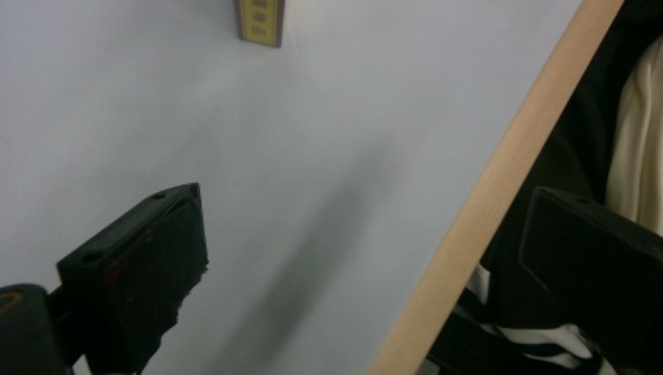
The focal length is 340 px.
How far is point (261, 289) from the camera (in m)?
0.17
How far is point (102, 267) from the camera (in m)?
0.06
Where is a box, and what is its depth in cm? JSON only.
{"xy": [260, 19], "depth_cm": 15.9}
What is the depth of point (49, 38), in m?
0.16
